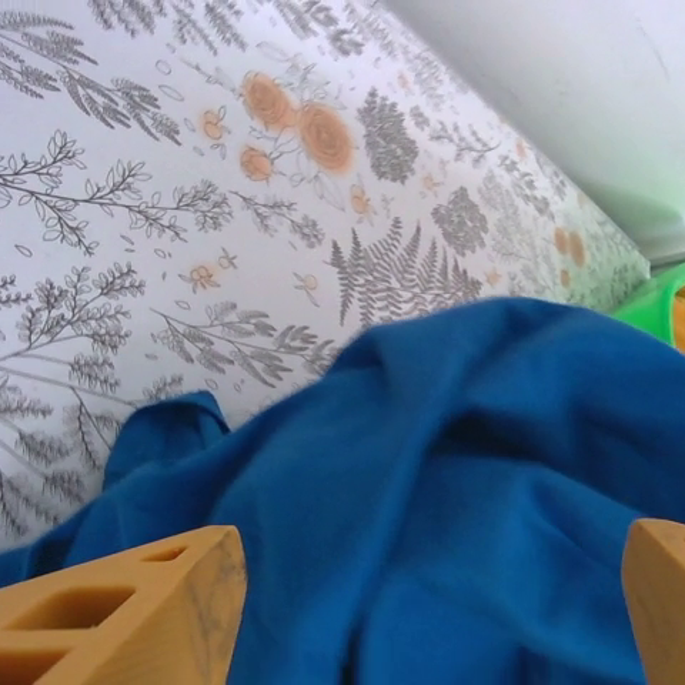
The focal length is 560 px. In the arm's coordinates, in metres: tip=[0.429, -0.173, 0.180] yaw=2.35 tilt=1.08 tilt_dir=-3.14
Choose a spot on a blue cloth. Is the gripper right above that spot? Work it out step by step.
Blue cloth: at (443, 567)
Where the gripper would land: (117, 523)
Offset right in the image ≈ 0.035 m
Offset up in the image ≈ -0.008 m
Image right, in the arm's axes = (cos(yaw), sin(yaw)) = (cos(2.35), sin(2.35)) = (-0.703, 0.711)
Image up, in the arm's axes = (-sin(yaw), cos(yaw)) = (-0.711, -0.703)
Move = offset right × image right + offset up × image up = 0.035 × (-0.703, 0.711) + (-0.008) × (-0.711, -0.703) = (-0.019, 0.031) m
Target = tip + move = (0.429, -0.173) + (-0.019, 0.031) = (0.410, -0.142) m
Length of the move = √((-0.019)² + 0.031²) = 0.036 m
Lined up (within 0.02 m)? 0.036 ≥ 0.02, so no
